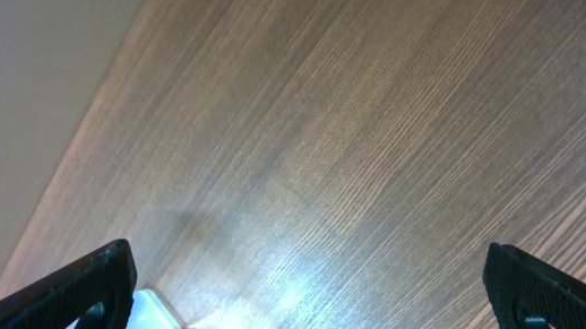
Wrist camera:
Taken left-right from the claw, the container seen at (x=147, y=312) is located 7.6 inches left.
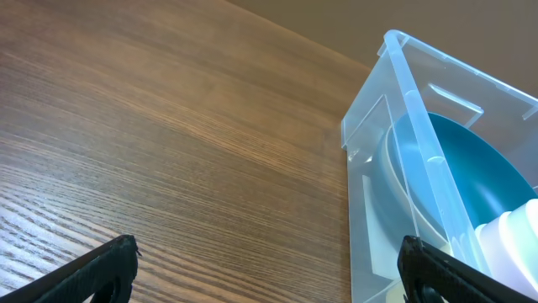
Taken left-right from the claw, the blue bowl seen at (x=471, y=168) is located 10.3 inches right.
